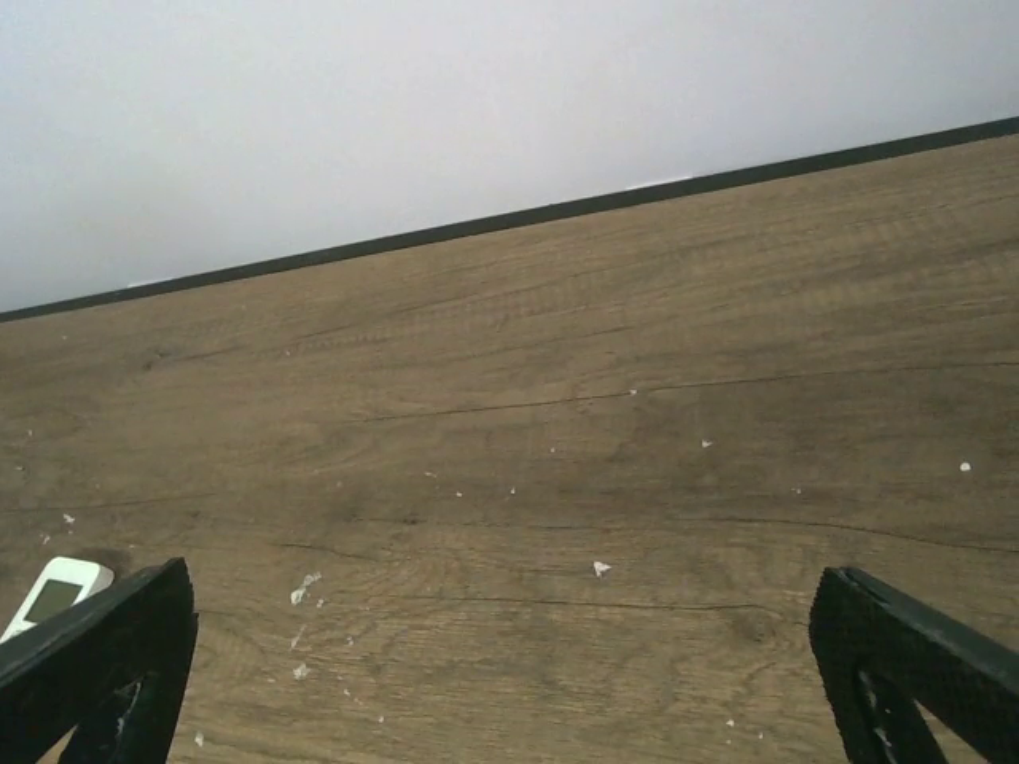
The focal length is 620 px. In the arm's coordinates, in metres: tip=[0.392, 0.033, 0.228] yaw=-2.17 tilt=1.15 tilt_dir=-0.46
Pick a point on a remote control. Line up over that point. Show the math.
Remote control: pixel (53, 594)
Where the gripper would land: below the picture
Gap right in the picture ≈ -0.375 m
Gap up in the picture ≈ 0.109 m
Picture right, in the arm's axes = (cos(yaw), sin(yaw)) = (cos(-2.17), sin(-2.17)) = (-0.564, -0.826)
Picture up, in the arm's axes = (-sin(yaw), cos(yaw)) = (0.826, -0.564)
Move = gap right * picture right + gap up * picture up = -0.375 * (-0.564, -0.826) + 0.109 * (0.826, -0.564) = (0.302, 0.248) m
Goal = tip + move = (0.392, 0.033) + (0.302, 0.248) = (0.694, 0.281) m
Distance to move = sqrt(0.302^2 + 0.248^2) = 0.391 m
Lined up before the move (within 0.02 m)? 0.391 >= 0.02, so no
